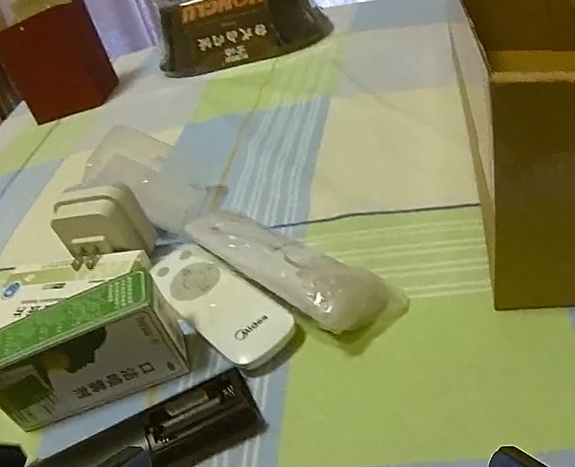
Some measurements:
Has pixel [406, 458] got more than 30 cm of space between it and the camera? Nope
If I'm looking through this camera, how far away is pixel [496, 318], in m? 0.25 m
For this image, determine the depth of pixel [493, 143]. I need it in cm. 20 cm
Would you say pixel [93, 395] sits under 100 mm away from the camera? Nope
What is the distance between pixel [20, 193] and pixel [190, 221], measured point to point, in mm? 258 mm
